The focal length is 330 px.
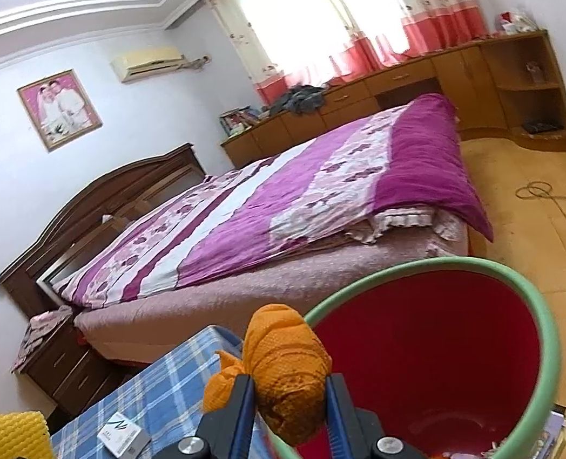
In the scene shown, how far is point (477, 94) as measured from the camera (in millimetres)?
2152

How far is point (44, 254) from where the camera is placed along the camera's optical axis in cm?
177.4

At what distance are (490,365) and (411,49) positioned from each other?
10.300 feet

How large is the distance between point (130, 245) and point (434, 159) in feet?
5.89

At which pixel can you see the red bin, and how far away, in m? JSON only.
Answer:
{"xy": [438, 357], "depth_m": 0.347}

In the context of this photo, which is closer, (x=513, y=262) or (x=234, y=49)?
(x=513, y=262)

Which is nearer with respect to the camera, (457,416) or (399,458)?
(399,458)

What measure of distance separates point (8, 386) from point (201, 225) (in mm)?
1566

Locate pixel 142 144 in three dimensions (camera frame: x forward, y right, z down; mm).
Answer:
(2732, -1233, -808)

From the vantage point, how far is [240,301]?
837mm

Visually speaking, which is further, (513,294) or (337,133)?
(337,133)

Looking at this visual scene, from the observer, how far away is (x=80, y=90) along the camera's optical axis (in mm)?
2276

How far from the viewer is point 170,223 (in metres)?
2.10

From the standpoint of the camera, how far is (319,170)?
1.27 metres

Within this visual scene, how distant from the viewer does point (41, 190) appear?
1889 millimetres

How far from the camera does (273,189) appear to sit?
1.43 m

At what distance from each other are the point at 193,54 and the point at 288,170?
110.83 inches

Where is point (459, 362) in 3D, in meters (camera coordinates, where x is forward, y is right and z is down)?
(0.333, 0.214, 0.150)
